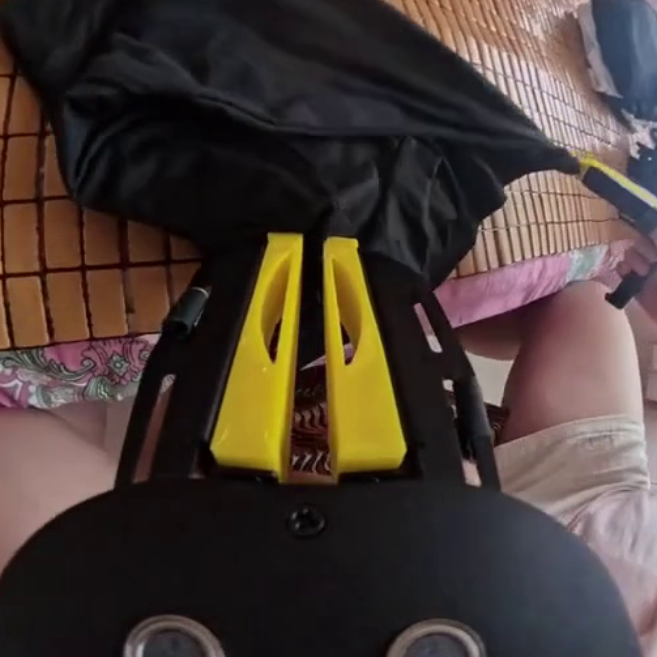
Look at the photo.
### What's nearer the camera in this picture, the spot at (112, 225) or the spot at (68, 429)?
The spot at (112, 225) is closest.

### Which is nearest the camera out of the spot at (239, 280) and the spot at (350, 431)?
The spot at (350, 431).

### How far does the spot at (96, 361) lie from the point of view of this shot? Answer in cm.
The spot at (96, 361) sits about 21.5 cm away.

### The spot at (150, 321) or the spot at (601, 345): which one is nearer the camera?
The spot at (150, 321) is the nearer one.

